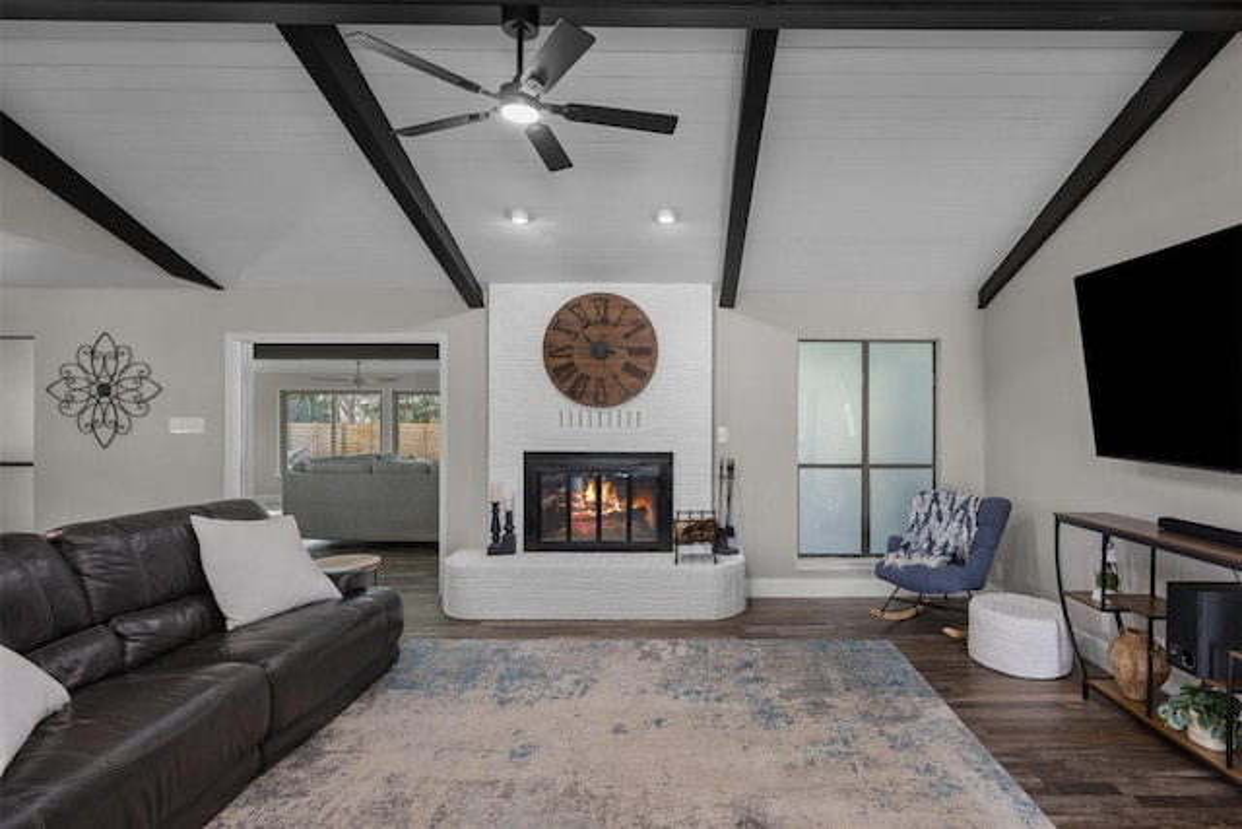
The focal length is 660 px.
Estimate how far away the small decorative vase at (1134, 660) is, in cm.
287.6
